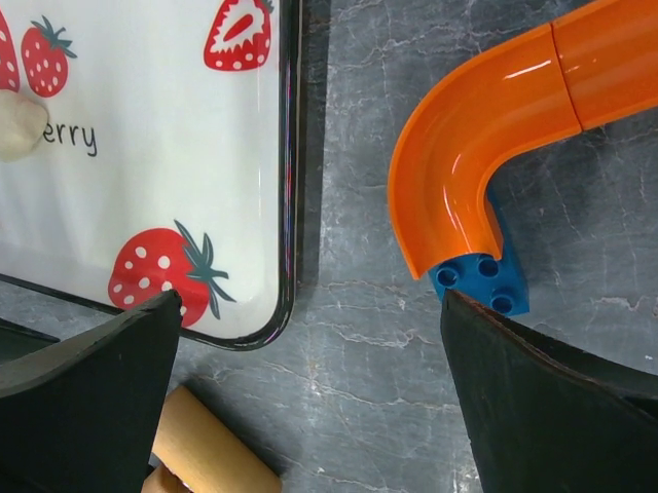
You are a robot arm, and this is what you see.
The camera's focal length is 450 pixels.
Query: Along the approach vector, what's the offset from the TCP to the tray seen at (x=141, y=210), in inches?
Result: Something like 3.6 inches.
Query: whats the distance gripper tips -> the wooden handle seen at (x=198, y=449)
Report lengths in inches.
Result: The gap is 6.8 inches.
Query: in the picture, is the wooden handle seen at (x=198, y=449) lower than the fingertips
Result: Yes.
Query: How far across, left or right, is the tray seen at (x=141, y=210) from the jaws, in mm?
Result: About 95 millimeters to the left.
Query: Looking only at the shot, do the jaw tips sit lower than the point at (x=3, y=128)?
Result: Yes.
